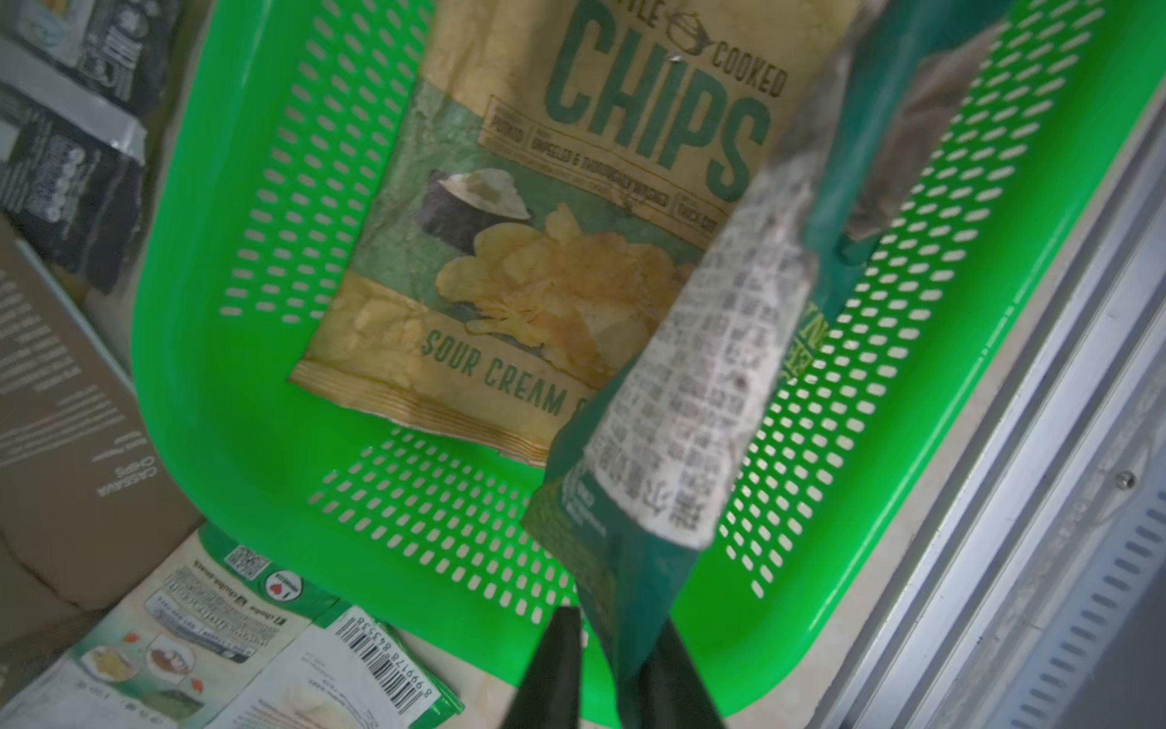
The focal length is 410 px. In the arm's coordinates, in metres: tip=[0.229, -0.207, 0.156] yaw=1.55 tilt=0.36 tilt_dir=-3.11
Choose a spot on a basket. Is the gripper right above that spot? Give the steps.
Basket: pixel (386, 509)
Where the gripper would land: (595, 613)
Error right in the picture ≈ -0.090 m
Error up in the picture ≈ -0.009 m, after correcting for the viewing angle (in raw pixels, the point is above the landing spot)
Picture right, in the arm's axes = (cos(yaw), sin(yaw)) = (cos(1.55), sin(1.55)) = (0.021, 1.000)
Picture up, in the arm's axes = (-sin(yaw), cos(yaw)) = (-1.000, 0.021)
Move = error right × picture right + error up × picture up = -0.090 × (0.021, 1.000) + (-0.009) × (-1.000, 0.021) = (0.007, -0.090) m
Goal = tip + move = (0.229, -0.207) + (0.007, -0.090) = (0.236, -0.297) m
Distance to move = √(0.007² + (-0.090)²) = 0.090 m
Lined up (within 0.02 m)? 0.090 ≥ 0.02, so no
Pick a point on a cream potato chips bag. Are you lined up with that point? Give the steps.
Cream potato chips bag: pixel (593, 125)
Where the gripper would land: (595, 613)
Error right in the picture ≈ -0.003 m
Error up in the picture ≈ 0.154 m
Picture right, in the arm's axes = (cos(yaw), sin(yaw)) = (cos(1.55), sin(1.55)) = (0.021, 1.000)
Picture up, in the arm's axes = (-sin(yaw), cos(yaw)) = (-1.000, 0.021)
Move = error right × picture right + error up × picture up = -0.003 × (0.021, 1.000) + 0.154 × (-1.000, 0.021) = (-0.154, 0.000) m
Goal = tip + move = (0.229, -0.207) + (-0.154, 0.000) = (0.075, -0.207) m
Distance to move = √((-0.154)² + 0.000²) = 0.154 m
Lined up (within 0.02 m)? 0.154 ≥ 0.02, so no
